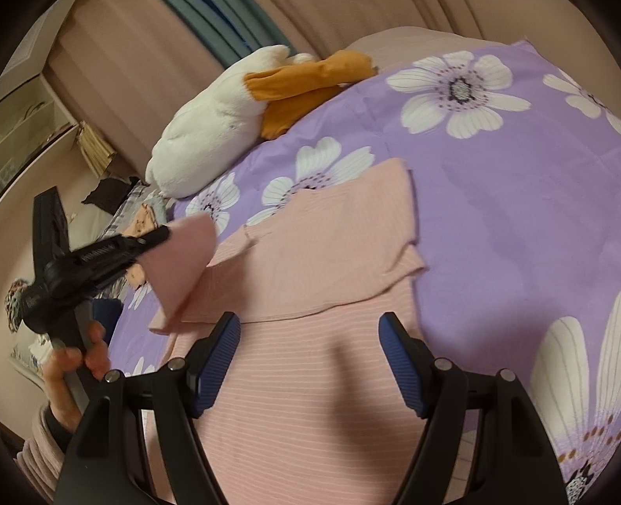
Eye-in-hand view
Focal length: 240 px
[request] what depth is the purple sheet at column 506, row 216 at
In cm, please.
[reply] 15.3cm
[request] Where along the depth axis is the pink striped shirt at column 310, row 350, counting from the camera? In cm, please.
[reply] 18.6cm
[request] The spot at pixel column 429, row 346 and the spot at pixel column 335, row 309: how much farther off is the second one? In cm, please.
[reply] 5.7cm
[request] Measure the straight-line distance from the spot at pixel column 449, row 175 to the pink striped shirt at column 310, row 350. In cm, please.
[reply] 22.4cm
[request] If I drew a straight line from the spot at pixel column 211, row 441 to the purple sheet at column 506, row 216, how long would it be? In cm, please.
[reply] 34.5cm
